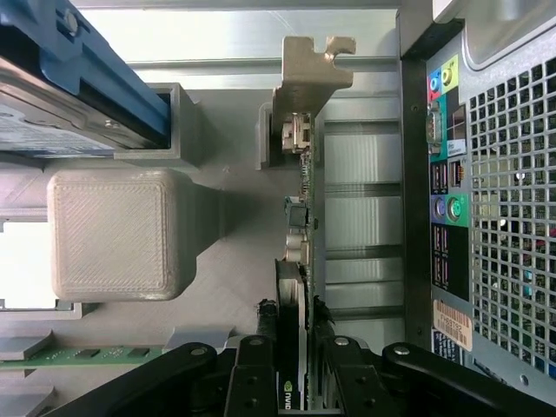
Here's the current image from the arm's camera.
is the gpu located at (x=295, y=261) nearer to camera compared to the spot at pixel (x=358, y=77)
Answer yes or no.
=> yes
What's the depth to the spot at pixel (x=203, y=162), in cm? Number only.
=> 21
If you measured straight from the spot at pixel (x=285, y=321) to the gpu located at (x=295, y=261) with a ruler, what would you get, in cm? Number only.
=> 3
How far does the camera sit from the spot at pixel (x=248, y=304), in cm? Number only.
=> 21
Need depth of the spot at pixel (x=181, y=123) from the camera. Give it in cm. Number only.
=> 17
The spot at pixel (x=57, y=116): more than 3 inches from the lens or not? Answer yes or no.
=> yes
